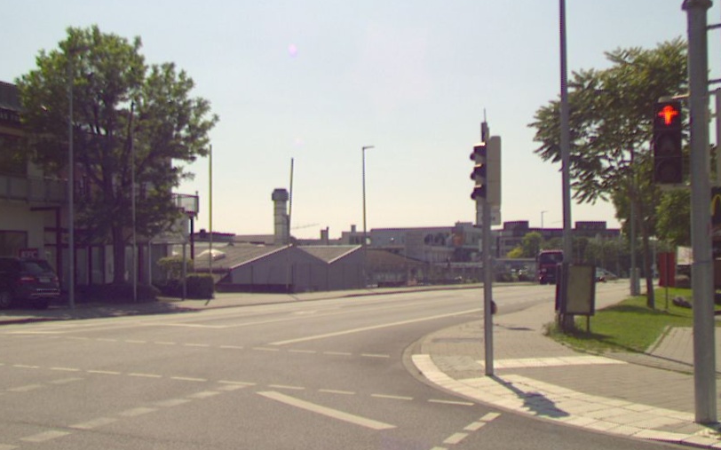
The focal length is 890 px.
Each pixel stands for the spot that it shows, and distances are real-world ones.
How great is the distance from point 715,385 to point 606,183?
70.2ft

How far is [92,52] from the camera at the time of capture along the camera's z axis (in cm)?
3379

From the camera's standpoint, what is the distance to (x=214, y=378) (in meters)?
11.2

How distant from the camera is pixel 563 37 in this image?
16837mm

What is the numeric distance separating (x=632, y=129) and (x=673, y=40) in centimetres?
319

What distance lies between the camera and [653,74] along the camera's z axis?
29.2 meters

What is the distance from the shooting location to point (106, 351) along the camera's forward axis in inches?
571

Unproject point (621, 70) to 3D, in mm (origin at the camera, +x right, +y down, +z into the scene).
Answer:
(8190, -4719, 28660)

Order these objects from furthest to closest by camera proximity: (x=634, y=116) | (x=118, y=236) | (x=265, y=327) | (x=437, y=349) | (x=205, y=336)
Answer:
(x=118, y=236) → (x=634, y=116) → (x=265, y=327) → (x=205, y=336) → (x=437, y=349)

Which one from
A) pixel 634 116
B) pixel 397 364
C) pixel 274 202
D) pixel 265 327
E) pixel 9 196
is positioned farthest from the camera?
pixel 274 202

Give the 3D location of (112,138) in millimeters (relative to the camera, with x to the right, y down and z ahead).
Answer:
(-10296, -3460, 36018)

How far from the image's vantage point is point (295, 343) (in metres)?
16.1

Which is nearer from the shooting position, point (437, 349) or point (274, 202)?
point (437, 349)

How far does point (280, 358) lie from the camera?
13.8 m

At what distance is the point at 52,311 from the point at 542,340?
20.7 meters

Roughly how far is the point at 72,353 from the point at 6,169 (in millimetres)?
27771

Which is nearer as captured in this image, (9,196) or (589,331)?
(589,331)

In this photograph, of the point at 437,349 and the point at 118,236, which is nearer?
the point at 437,349

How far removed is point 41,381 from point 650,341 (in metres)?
9.70

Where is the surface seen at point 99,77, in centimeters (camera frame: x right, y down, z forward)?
(-1085, -595, 3617)

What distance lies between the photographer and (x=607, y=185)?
104 ft

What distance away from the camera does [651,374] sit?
11.3m

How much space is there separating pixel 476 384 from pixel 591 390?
1.43 m
